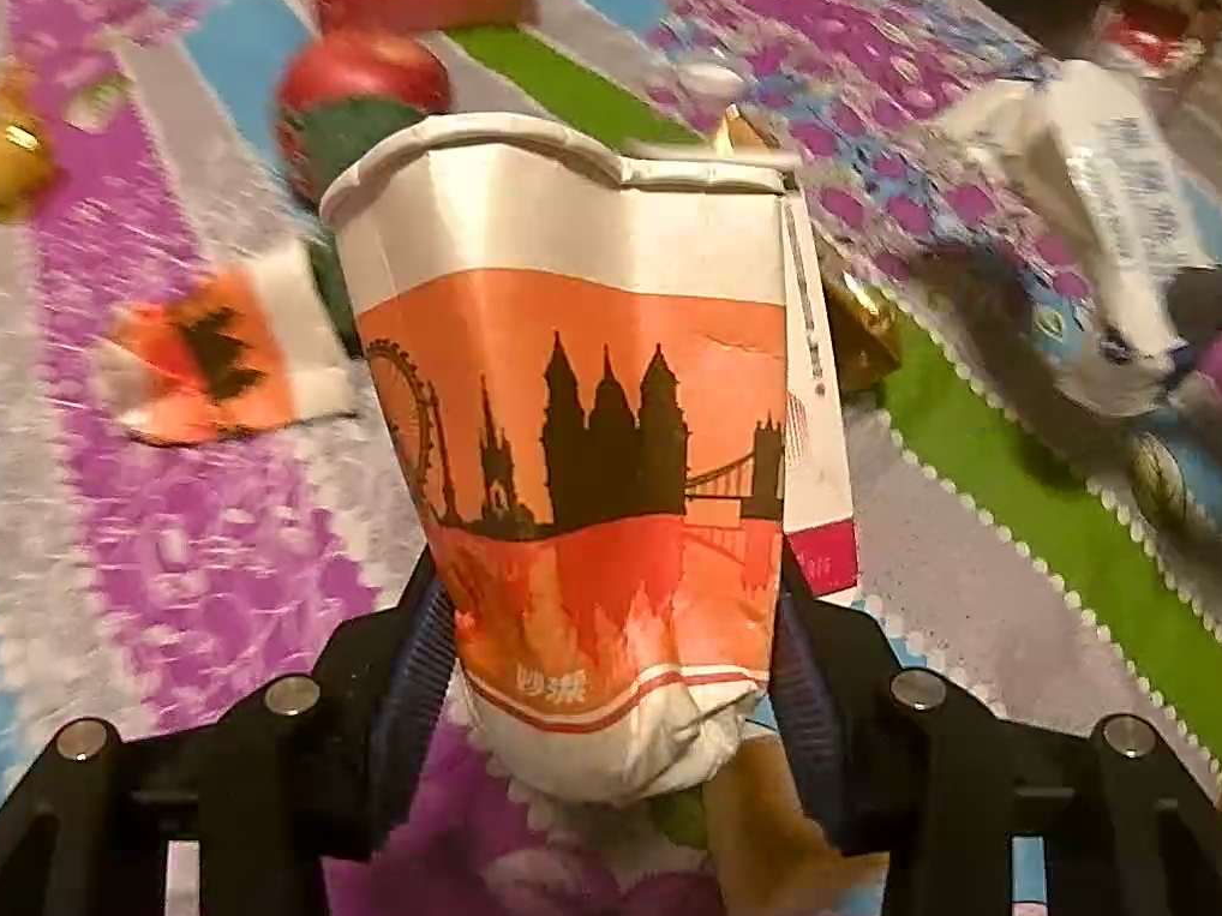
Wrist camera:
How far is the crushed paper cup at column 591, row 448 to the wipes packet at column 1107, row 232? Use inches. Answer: Somewhere around 7.3 inches.
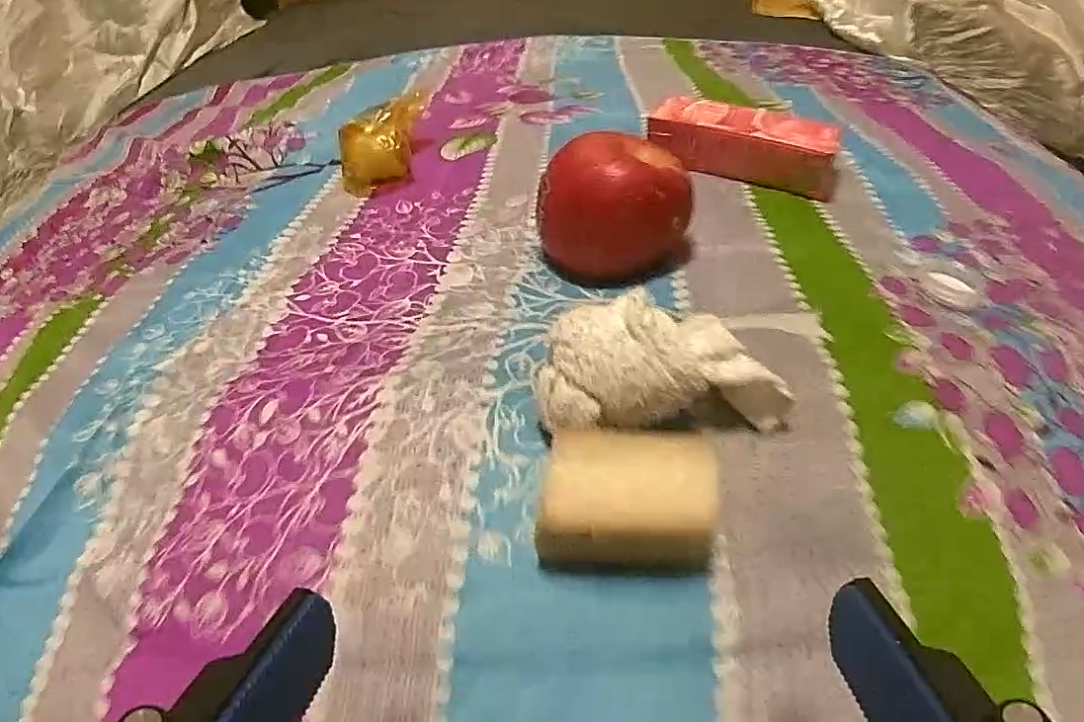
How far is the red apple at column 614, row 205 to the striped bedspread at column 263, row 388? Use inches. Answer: Somewhere around 6.9 inches.
